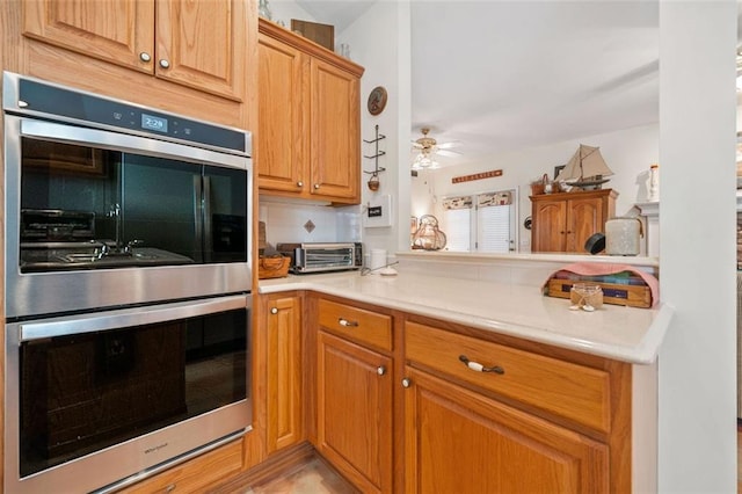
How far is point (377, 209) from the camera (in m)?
2.062
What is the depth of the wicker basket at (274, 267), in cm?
169.0
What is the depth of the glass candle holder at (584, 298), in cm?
95.2
